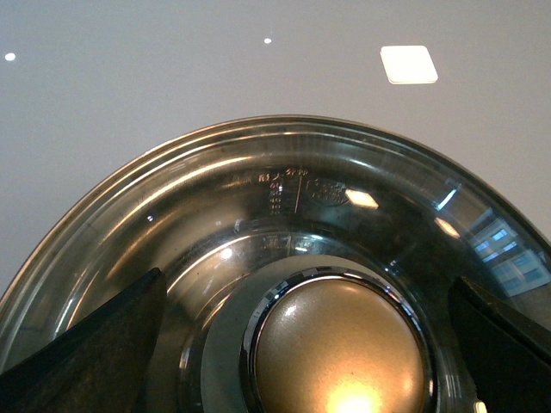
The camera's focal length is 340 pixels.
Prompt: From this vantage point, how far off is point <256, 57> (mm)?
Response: Roughly 415 millimetres.

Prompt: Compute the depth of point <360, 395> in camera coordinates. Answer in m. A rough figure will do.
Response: Roughly 0.08 metres.

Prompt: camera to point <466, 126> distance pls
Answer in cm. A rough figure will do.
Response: Roughly 36 centimetres.

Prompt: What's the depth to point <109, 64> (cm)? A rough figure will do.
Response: Roughly 41 centimetres.

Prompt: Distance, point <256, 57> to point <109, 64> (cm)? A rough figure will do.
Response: Roughly 17 centimetres.

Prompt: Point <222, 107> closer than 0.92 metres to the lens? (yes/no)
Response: Yes.

